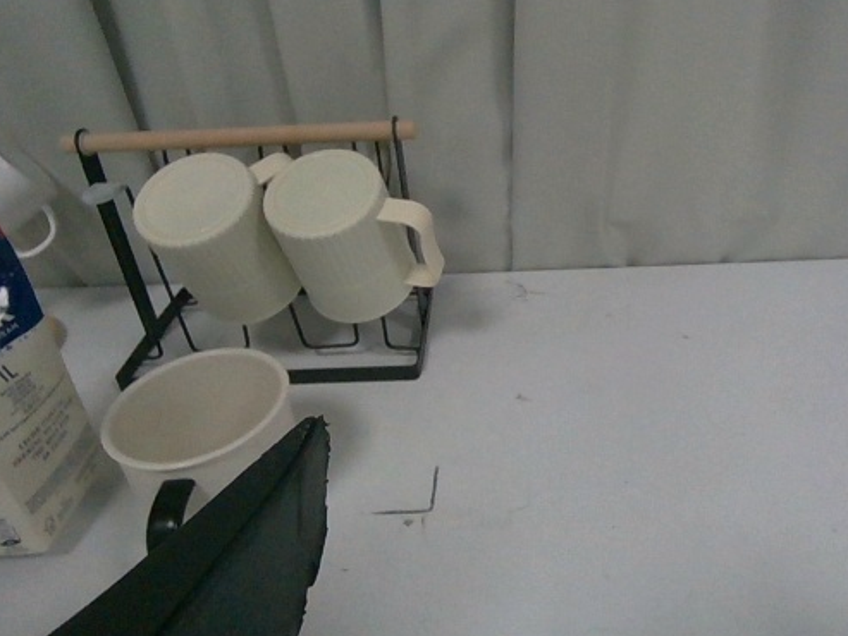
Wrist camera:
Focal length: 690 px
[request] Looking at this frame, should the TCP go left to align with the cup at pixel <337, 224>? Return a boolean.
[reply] True
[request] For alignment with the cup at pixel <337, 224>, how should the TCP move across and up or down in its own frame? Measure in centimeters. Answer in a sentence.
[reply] The alignment correction needed for the cup at pixel <337, 224> in the gripper's frame is 12 centimetres to the left and 11 centimetres down.
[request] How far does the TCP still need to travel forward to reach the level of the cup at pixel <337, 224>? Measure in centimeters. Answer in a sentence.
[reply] The gripper's remaining advance to be level with the cup at pixel <337, 224> is 29 centimetres.
